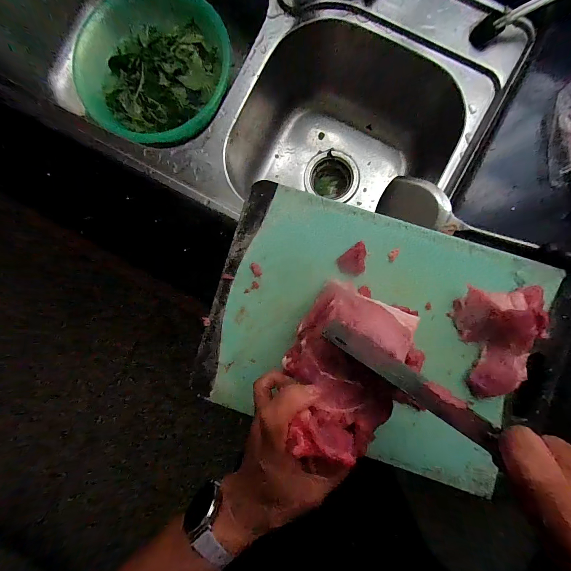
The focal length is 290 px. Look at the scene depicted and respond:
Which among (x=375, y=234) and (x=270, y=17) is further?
(x=270, y=17)

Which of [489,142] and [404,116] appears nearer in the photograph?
[489,142]

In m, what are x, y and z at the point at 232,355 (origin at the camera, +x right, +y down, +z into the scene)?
(-0.070, 0.092, 0.383)

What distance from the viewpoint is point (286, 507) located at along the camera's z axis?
0.780ft

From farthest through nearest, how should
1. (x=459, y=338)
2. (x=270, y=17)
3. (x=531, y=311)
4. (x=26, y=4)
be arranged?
1. (x=26, y=4)
2. (x=270, y=17)
3. (x=459, y=338)
4. (x=531, y=311)

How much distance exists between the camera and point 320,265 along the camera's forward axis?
0.39m

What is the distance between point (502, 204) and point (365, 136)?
312 mm

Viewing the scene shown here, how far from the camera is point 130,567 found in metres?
0.27

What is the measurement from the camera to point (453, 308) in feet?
1.20

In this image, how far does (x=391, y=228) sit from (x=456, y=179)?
12.9cm

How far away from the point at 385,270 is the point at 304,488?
10.17 inches

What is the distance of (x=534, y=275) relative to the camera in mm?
356

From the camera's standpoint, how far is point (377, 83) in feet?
1.76

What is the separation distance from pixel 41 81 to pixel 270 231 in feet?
1.94

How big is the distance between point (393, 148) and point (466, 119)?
6.80 inches

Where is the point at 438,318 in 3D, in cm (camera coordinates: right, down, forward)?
(19.7, 4.2, 37.1)

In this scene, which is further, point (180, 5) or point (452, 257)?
point (180, 5)

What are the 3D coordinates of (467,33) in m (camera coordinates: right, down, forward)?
(0.253, -0.349, 0.402)

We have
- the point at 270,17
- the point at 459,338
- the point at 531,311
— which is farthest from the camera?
the point at 270,17

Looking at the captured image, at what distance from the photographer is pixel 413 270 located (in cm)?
37.2

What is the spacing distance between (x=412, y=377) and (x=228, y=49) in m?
0.61

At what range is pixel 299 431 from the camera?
213 mm

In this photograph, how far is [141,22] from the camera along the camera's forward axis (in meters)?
0.57
